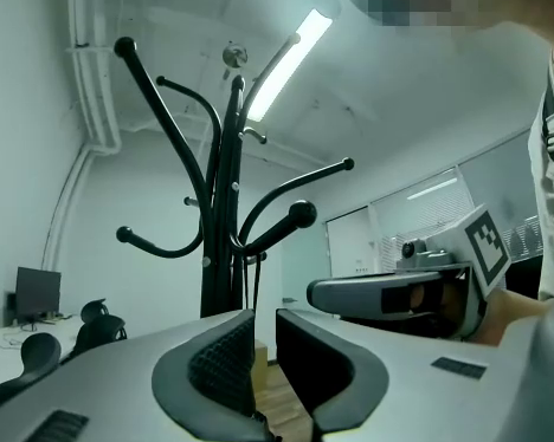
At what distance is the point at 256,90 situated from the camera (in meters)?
0.284

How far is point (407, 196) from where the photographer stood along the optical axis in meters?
2.304

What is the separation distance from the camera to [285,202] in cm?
338.8

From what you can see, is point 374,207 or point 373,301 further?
point 374,207

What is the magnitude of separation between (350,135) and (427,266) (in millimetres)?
3566

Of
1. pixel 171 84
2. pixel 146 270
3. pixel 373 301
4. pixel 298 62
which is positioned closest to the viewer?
pixel 373 301

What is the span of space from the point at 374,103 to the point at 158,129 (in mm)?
3429

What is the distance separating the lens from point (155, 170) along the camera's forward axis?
7.327 ft

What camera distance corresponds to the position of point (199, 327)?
7.5 cm

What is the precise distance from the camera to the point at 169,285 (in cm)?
197.4

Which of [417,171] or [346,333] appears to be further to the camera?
[417,171]

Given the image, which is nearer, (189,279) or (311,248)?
(189,279)

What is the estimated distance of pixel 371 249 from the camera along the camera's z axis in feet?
8.990

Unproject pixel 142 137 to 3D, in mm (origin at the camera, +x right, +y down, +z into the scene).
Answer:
(-2074, -1324, 2210)

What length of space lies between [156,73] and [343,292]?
298.7cm

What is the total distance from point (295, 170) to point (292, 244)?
1.604 m

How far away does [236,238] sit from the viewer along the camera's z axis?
22.0 centimetres

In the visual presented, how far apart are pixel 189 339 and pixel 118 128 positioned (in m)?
2.961

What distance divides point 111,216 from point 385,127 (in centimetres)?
434.4

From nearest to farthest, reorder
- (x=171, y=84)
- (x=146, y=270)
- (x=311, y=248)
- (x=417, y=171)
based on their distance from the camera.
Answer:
(x=171, y=84) → (x=146, y=270) → (x=417, y=171) → (x=311, y=248)

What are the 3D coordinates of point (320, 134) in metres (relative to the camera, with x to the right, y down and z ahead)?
(0.798, -1.587, 3.048)

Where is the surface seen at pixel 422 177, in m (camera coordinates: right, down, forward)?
(2.047, -0.612, 2.121)

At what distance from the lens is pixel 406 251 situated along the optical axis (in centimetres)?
17.4
